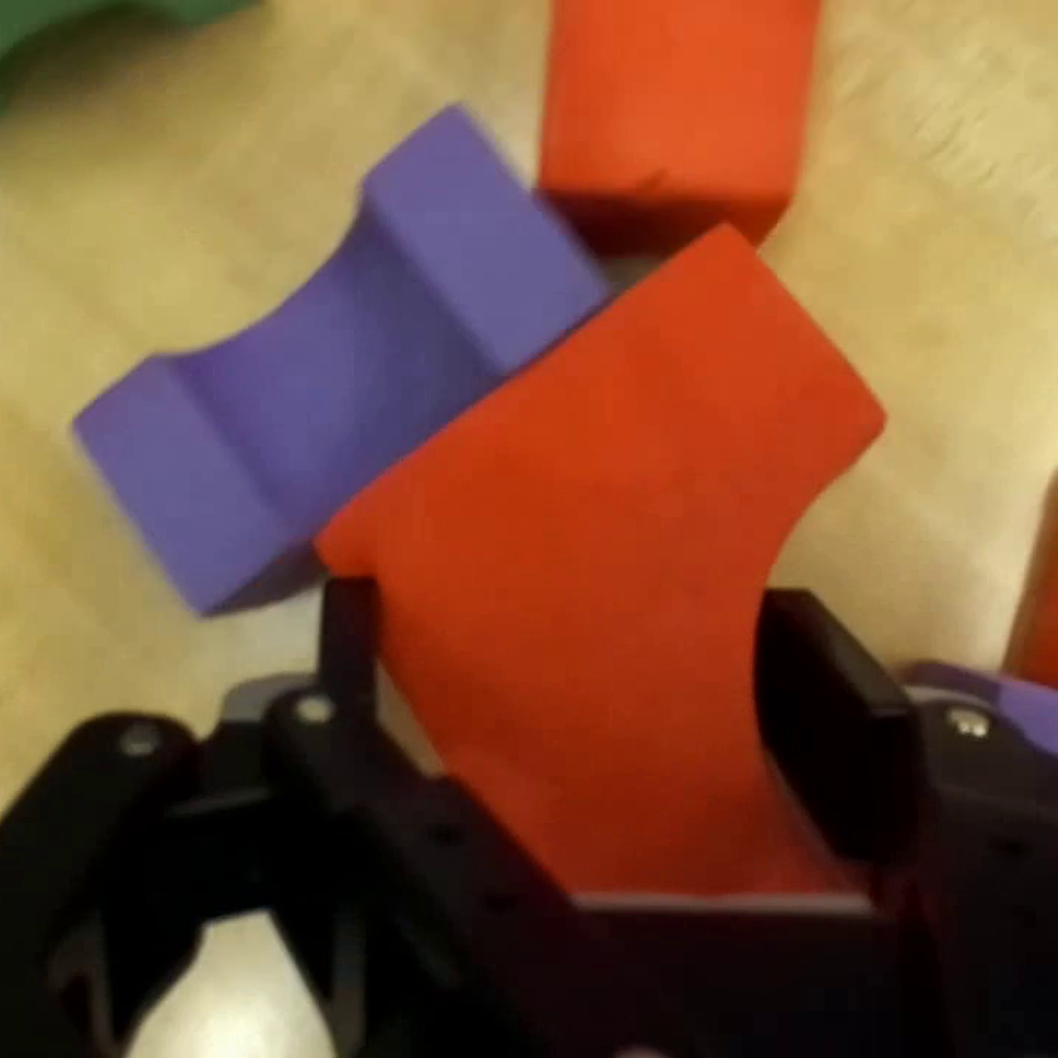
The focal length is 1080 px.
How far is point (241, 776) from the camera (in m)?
0.117
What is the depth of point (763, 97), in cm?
15.1
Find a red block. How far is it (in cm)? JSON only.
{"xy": [681, 75], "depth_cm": 15.0}
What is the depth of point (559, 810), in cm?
15.0
